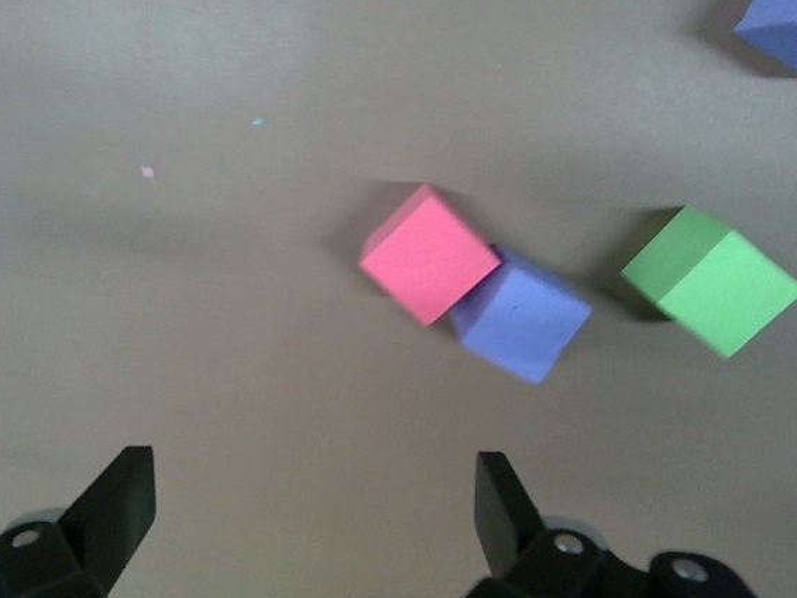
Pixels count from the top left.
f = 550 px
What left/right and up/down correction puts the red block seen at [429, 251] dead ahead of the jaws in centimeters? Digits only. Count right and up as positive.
+5.8, +5.9
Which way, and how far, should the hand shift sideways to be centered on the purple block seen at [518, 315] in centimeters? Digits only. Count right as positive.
+11.3
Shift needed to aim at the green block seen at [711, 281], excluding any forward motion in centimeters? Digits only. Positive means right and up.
+22.6, +4.2
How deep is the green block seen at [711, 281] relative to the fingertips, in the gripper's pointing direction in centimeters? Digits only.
16.4
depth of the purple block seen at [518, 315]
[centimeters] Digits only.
33.3
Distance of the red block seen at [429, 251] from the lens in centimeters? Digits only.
32.9
